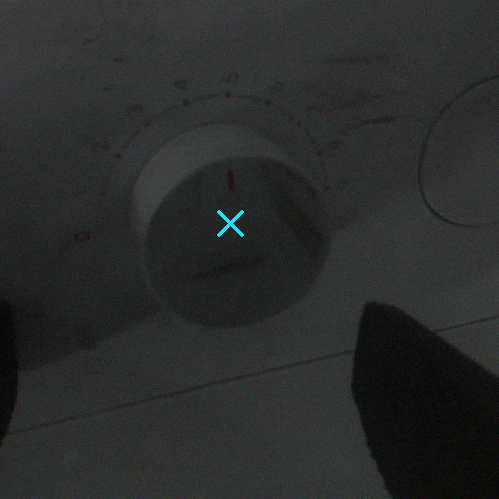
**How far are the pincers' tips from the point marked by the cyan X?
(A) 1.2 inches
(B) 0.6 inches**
A

